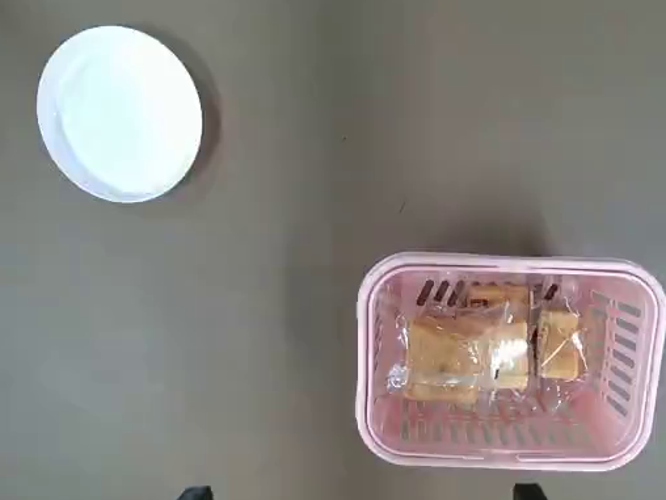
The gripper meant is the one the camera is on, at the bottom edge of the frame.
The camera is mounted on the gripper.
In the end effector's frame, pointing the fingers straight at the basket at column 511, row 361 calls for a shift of 12 centimetres to the right and 4 centimetres down.
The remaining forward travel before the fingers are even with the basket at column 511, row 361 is 34 centimetres.
